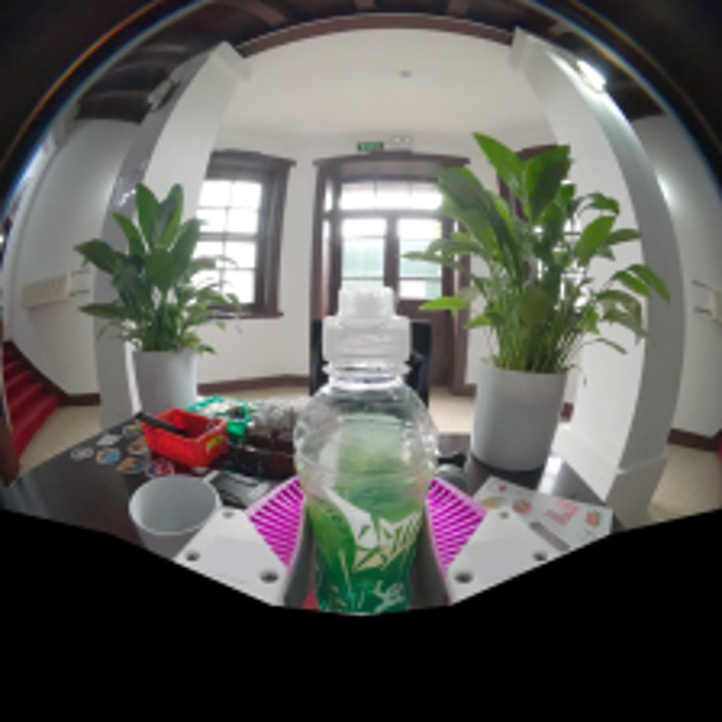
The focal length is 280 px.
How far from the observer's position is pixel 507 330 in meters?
0.391

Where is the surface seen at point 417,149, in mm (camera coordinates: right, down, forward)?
(676, -2595, 2714)

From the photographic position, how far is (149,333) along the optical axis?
45.8cm

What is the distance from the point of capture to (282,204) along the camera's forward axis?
3.023 m

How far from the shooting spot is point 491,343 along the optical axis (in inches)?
116.40

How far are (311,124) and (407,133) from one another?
1.226 metres

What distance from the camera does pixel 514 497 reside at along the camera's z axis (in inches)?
11.75

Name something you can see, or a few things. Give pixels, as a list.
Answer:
- cluttered table (98, 491)

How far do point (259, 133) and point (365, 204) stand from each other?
1804 mm

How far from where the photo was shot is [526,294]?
1.058 feet

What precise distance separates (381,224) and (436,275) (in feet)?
3.114

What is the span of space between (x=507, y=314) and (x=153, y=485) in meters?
0.482

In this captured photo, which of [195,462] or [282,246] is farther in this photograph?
[282,246]

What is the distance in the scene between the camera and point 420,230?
3.211 meters

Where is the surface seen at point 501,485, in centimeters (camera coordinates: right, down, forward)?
(19.5, 17.7, 33.4)

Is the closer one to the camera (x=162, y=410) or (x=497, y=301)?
(x=497, y=301)

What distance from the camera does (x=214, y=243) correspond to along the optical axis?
2.752 metres

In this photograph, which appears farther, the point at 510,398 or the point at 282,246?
the point at 282,246
